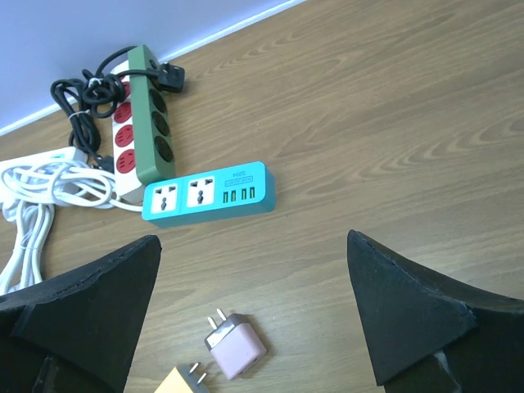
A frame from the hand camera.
Query: how far away is the teal strip from the gripper's fingertips in x, y and z? use cm and camera axes x right, y down, z forward, measuring from the fingertips.
Result: [-5.5, -2.5, 21.4]
Query: how far away is the pink plug from the gripper's fingertips in x, y and z? use cm and camera axes x right, y down, z forward, measuring from the fingertips.
Result: [-2.0, 11.4, 14.4]
